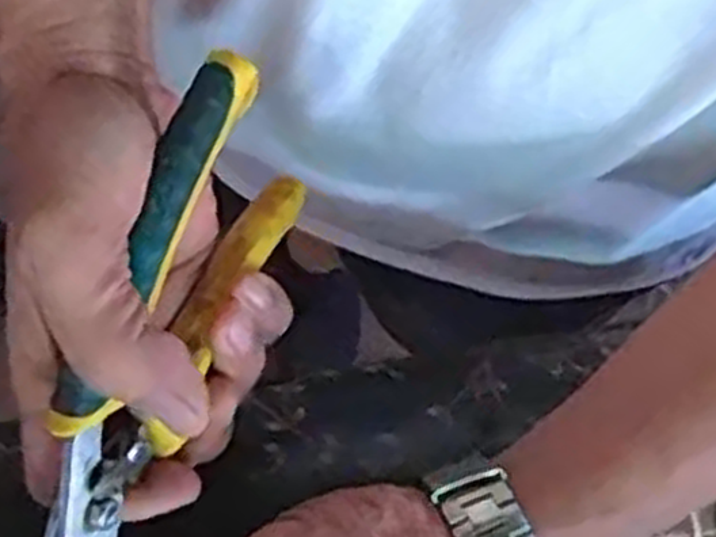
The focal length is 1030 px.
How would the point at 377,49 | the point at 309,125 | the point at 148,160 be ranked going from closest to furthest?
the point at 148,160
the point at 377,49
the point at 309,125

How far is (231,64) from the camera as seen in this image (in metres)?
0.30

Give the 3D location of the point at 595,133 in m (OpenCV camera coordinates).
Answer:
(0.075, -0.043, 0.340)

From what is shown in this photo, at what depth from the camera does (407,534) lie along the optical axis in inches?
12.50

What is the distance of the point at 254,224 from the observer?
35.2cm

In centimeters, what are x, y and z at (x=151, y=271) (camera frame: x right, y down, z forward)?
(-5.8, 0.1, 28.6)

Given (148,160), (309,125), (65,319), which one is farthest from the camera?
(309,125)

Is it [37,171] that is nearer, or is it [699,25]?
[37,171]

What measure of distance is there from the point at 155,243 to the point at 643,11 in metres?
0.15

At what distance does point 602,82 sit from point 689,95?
2.6 centimetres

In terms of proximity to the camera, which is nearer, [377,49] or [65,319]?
[65,319]

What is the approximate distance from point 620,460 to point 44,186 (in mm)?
188

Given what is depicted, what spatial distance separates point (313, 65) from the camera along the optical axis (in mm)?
330

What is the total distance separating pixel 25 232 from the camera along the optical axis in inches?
10.15

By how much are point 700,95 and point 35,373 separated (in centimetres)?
21.3

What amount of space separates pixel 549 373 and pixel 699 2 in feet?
0.54

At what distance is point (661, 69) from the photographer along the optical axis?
1.030 feet

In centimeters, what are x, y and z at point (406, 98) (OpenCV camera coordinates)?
(1.5, -5.5, 33.7)

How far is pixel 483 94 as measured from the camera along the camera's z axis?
32.5cm

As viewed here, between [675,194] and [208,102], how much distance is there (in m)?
0.20

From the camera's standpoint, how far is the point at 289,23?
12.49 inches

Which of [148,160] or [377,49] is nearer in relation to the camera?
[148,160]

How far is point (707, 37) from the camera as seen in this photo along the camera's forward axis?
304 mm
